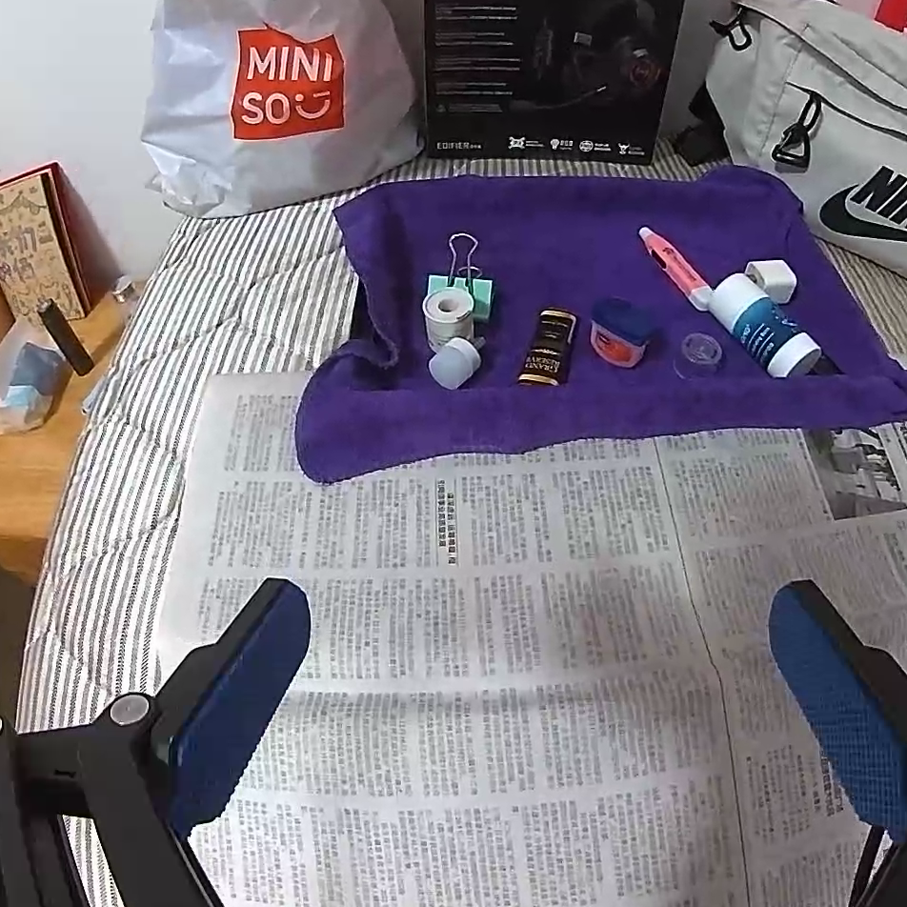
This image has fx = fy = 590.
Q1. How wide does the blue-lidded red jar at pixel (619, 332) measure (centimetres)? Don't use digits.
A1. Four centimetres

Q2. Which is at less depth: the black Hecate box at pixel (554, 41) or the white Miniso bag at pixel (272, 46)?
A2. The white Miniso bag

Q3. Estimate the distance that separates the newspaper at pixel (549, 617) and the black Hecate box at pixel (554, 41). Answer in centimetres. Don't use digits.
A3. Forty-two centimetres

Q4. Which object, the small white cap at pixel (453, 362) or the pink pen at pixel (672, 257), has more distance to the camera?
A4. The pink pen

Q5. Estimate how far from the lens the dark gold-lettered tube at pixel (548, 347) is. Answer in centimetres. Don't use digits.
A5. Thirty-four centimetres

